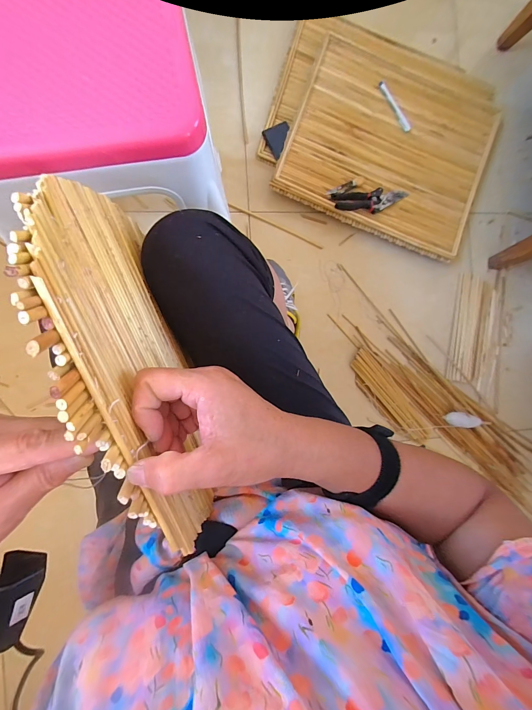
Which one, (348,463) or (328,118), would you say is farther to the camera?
(328,118)

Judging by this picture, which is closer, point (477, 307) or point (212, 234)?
point (212, 234)

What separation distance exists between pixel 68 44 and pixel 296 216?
0.54 m

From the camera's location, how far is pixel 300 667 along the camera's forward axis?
0.529 feet

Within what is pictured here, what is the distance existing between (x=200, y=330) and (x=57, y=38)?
28.9 cm

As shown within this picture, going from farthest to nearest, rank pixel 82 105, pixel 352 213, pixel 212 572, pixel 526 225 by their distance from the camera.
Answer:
pixel 526 225 → pixel 352 213 → pixel 82 105 → pixel 212 572

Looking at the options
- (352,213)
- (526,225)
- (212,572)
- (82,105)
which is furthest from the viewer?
(526,225)

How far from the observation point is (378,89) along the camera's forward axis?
2.396 ft

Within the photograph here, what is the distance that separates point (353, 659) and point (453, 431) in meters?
0.79

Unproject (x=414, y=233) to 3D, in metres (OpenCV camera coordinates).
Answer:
(0.357, -0.292, 0.728)

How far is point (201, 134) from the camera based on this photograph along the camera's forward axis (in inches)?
11.84

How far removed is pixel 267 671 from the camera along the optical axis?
0.15 m

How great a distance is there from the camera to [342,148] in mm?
718

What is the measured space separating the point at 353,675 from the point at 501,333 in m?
0.91

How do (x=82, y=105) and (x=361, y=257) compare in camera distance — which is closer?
(x=82, y=105)

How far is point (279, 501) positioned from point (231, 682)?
0.12 meters

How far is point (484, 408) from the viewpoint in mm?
825

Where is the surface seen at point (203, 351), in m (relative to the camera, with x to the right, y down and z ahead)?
(-0.062, -0.004, 0.301)

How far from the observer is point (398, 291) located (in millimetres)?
782

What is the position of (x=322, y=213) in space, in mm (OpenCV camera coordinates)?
(139, -349, 748)

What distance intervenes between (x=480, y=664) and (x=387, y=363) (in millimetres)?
672

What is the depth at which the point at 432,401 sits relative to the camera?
0.79 metres

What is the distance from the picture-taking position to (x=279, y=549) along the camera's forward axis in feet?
0.73
